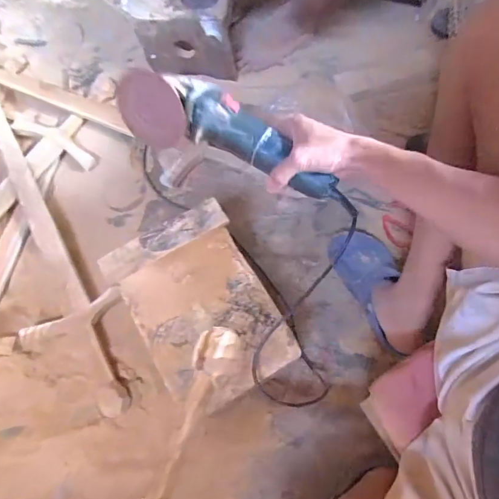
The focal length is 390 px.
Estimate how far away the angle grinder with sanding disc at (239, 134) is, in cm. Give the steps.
Edges: (120, 112), (337, 180)
Physical size ~ 30.4 cm
Size in pixels = sqrt((337 - 120)**2 + (180 - 112)**2) = 227 px
Depth = focal length * physical size / size in pixels = 390 * 30.4 / 227 = 52.2 cm
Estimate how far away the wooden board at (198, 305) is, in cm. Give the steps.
Edges: (159, 256), (244, 394)
Physical size ~ 26.8 cm
Size in pixels = sqrt((244 - 159)**2 + (394 - 256)**2) = 162 px
Depth = focal length * physical size / size in pixels = 390 * 26.8 / 162 = 64.5 cm
